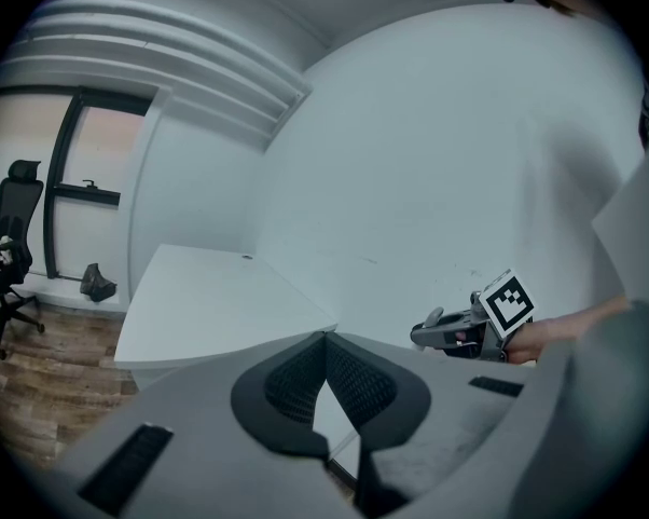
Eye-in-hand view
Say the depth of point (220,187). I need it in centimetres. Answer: 117.1 cm
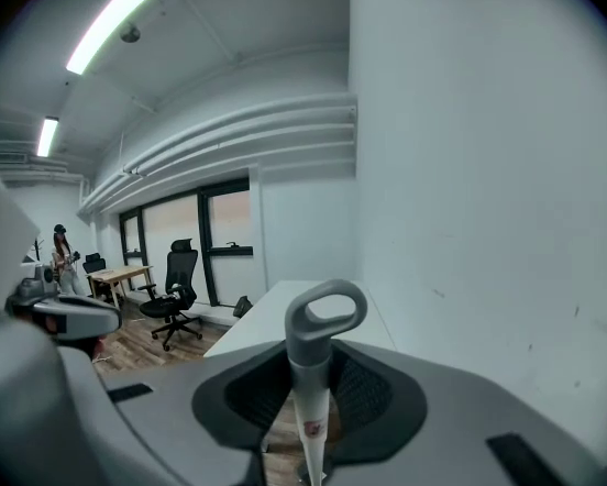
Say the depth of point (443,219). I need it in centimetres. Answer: 24.0 cm
